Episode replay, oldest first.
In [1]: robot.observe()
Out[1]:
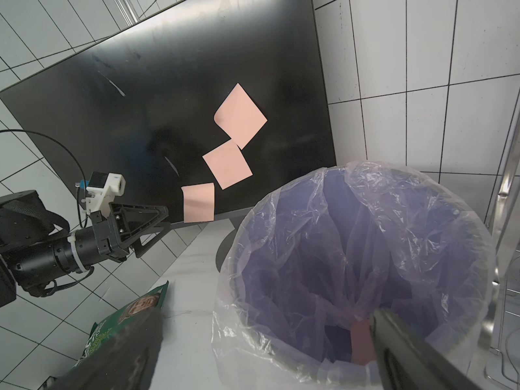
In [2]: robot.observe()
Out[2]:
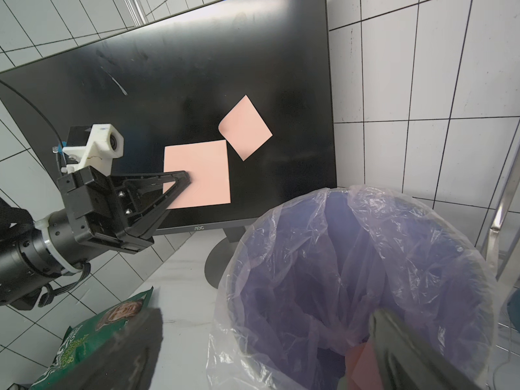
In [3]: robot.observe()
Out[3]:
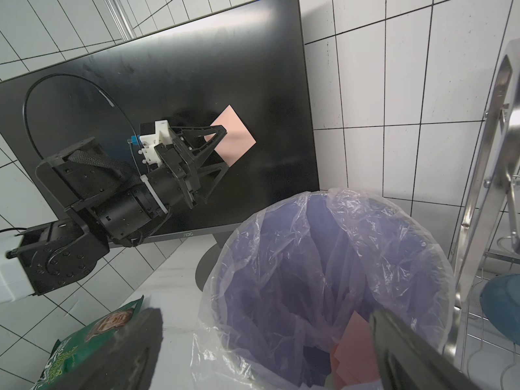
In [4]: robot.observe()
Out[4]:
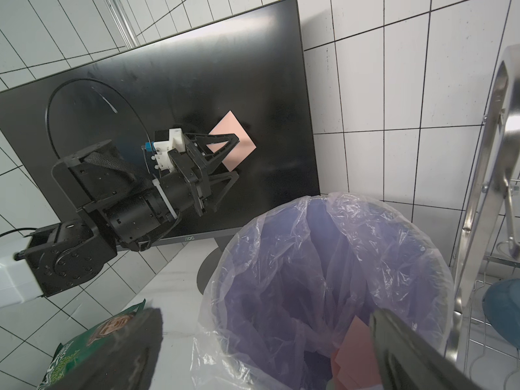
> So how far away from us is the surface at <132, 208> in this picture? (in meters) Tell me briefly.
The surface at <132, 208> sits 0.264 meters from the camera.
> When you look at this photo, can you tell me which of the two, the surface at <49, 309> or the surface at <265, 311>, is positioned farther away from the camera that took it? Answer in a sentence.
Between the surface at <49, 309> and the surface at <265, 311>, the greater distance from the camera belongs to the surface at <49, 309>.
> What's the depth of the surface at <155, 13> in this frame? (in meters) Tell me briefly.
The scene depth at the surface at <155, 13> is 0.591 meters.
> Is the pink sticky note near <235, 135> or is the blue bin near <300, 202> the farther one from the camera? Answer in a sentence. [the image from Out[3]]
Measured from the camera, the farther of the pink sticky note near <235, 135> and the blue bin near <300, 202> is the pink sticky note.
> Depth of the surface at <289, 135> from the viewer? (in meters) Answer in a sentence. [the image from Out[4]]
The distance between the camera and the surface at <289, 135> comes out to 0.396 meters.
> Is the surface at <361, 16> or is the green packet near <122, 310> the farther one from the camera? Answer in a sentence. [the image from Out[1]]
Looking at the surface at <361, 16> and the green packet near <122, 310>, the one further back is the green packet near <122, 310>.
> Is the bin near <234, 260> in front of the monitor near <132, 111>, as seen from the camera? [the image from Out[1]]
yes
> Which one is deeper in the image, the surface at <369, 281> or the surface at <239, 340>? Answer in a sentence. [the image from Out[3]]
Of the surface at <239, 340> and the surface at <369, 281>, the one farther from the camera is the surface at <369, 281>.
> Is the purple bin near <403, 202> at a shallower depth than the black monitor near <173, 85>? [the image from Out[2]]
yes
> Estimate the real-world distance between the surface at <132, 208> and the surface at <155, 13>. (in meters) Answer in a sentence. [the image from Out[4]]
The surface at <132, 208> and the surface at <155, 13> sit about 0.583 meters from each other.
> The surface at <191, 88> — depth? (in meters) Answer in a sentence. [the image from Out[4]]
The range from the camera to the surface at <191, 88> is 0.383 meters.
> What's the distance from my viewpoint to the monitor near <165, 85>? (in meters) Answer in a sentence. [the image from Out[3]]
The z-distance from the camera to the monitor near <165, 85> is 0.384 meters.
